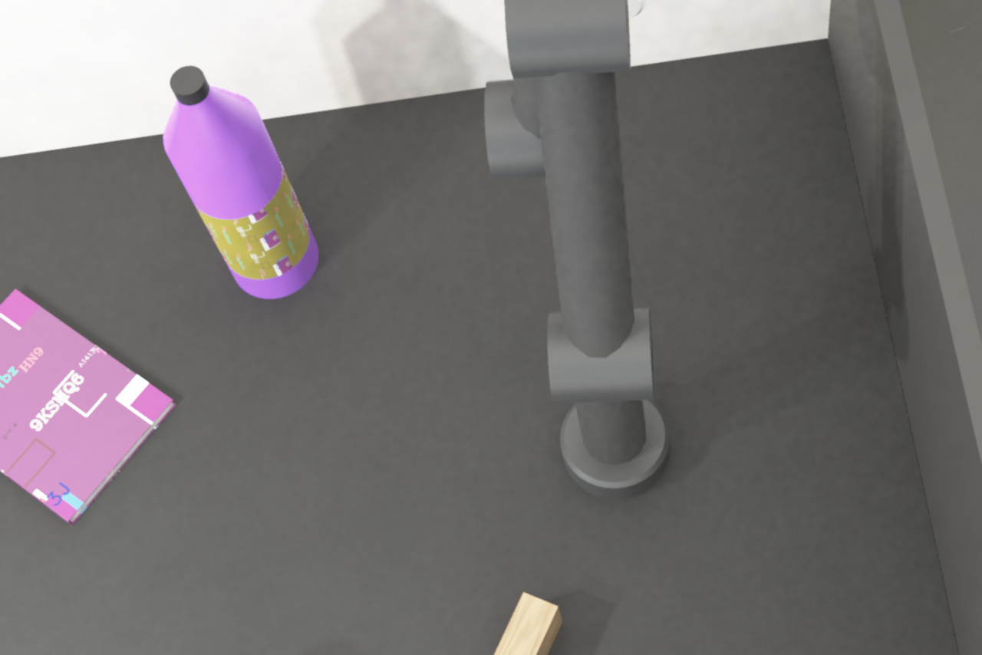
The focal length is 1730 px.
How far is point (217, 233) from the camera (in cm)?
159.9
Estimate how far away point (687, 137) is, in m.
1.723
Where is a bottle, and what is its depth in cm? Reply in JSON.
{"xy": [238, 186], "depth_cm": 152.1}
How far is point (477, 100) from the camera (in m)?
1.775
